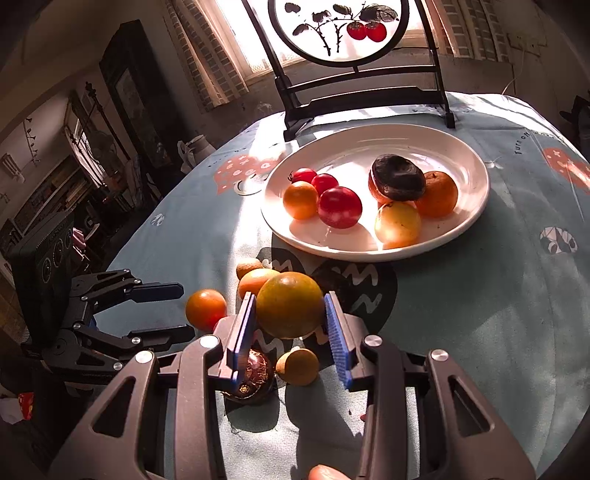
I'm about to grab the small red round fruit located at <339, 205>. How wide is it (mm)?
Around 39 mm.
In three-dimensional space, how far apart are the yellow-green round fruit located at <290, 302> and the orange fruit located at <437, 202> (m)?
Around 0.147 m.
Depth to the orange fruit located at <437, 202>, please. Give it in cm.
Around 16.0 cm.
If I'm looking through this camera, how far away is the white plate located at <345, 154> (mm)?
Around 310 mm.
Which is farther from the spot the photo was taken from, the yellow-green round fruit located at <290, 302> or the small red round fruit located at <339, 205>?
The small red round fruit.
